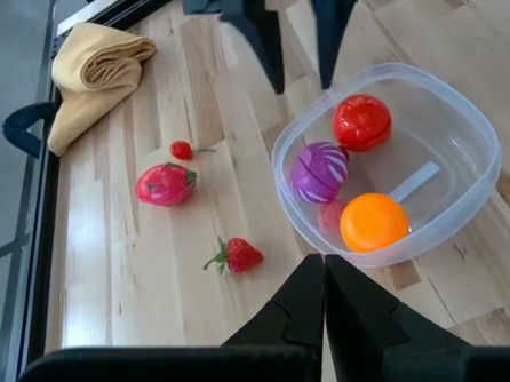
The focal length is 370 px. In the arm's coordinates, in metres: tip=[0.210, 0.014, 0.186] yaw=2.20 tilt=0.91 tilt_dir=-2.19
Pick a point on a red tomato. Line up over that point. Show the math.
Red tomato: pixel (363, 119)
Going straight down, the gripper lands at: (413, 353)
Gap right in the image: about -0.009 m
Gap up in the image: about 0.183 m
Image right, in the arm's axes = (cos(yaw), sin(yaw)) = (cos(2.20), sin(2.20)) = (-0.589, 0.808)
Image up, in the arm's axes = (-sin(yaw), cos(yaw)) = (-0.808, -0.589)
Move = gap right * image right + gap up * image up = -0.009 * (-0.589, 0.808) + 0.183 * (-0.808, -0.589) = (-0.143, -0.115) m
Target = tip + move = (0.210, 0.014) + (-0.143, -0.115) = (0.067, -0.101) m
Distance to move = sqrt((-0.143)^2 + (-0.115)^2) = 0.184 m
Already lined up (within 0.02 m)? 0.184 >= 0.02, so no
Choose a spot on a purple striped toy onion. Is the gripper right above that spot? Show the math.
Purple striped toy onion: pixel (319, 172)
Going straight down, the gripper lands at: (413, 353)
Gap right in the image: about -0.049 m
Gap up in the image: about 0.138 m
Image right, in the arm's axes = (cos(yaw), sin(yaw)) = (cos(2.20), sin(2.20)) = (-0.589, 0.808)
Image up, in the arm's axes = (-sin(yaw), cos(yaw)) = (-0.808, -0.589)
Move = gap right * image right + gap up * image up = -0.049 * (-0.589, 0.808) + 0.138 * (-0.808, -0.589) = (-0.083, -0.121) m
Target = tip + move = (0.210, 0.014) + (-0.083, -0.121) = (0.127, -0.107) m
Distance to move = sqrt((-0.083)^2 + (-0.121)^2) = 0.147 m
Lined up (within 0.02 m)? 0.147 >= 0.02, so no
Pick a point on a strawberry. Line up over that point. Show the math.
Strawberry: pixel (240, 256)
Going straight down, the gripper lands at: (413, 353)
Gap right in the image: about -0.139 m
Gap up in the image: about 0.089 m
Image right, in the arm's axes = (cos(yaw), sin(yaw)) = (cos(2.20), sin(2.20)) = (-0.589, 0.808)
Image up, in the arm's axes = (-sin(yaw), cos(yaw)) = (-0.808, -0.589)
Move = gap right * image right + gap up * image up = -0.139 * (-0.589, 0.808) + 0.089 * (-0.808, -0.589) = (0.010, -0.165) m
Target = tip + move = (0.210, 0.014) + (0.010, -0.165) = (0.220, -0.151) m
Distance to move = sqrt(0.010^2 + (-0.165)^2) = 0.165 m
Already lined up (within 0.02 m)? 0.165 >= 0.02, so no
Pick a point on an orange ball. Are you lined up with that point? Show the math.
Orange ball: pixel (375, 223)
Going straight down, the gripper lands at: (413, 353)
Gap right in the image: about -0.009 m
Gap up in the image: about 0.084 m
Image right, in the arm's axes = (cos(yaw), sin(yaw)) = (cos(2.20), sin(2.20)) = (-0.589, 0.808)
Image up, in the arm's axes = (-sin(yaw), cos(yaw)) = (-0.808, -0.589)
Move = gap right * image right + gap up * image up = -0.009 * (-0.589, 0.808) + 0.084 * (-0.808, -0.589) = (-0.063, -0.057) m
Target = tip + move = (0.210, 0.014) + (-0.063, -0.057) = (0.147, -0.043) m
Distance to move = sqrt((-0.063)^2 + (-0.057)^2) = 0.085 m
Lined up (within 0.02 m)? 0.085 >= 0.02, so no
